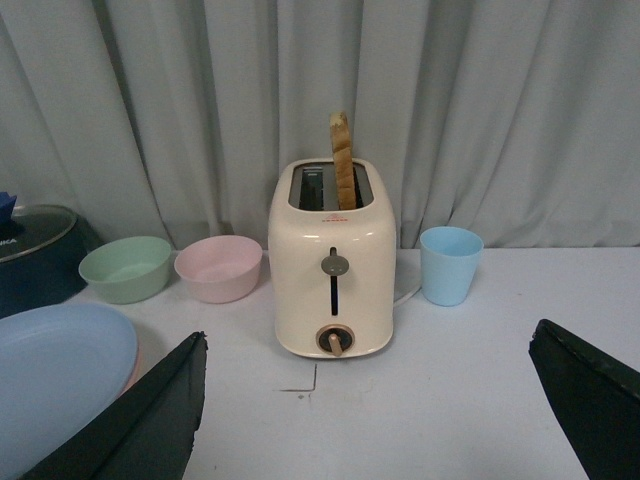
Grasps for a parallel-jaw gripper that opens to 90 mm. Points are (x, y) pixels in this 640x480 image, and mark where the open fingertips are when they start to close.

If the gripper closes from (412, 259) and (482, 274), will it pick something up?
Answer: Yes

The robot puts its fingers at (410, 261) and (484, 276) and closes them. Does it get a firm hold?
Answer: Yes

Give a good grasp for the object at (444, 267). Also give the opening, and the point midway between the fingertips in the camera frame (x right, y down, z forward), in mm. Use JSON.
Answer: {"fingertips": [[411, 265], [482, 276]], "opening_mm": 85, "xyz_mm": [156, 33, 492]}

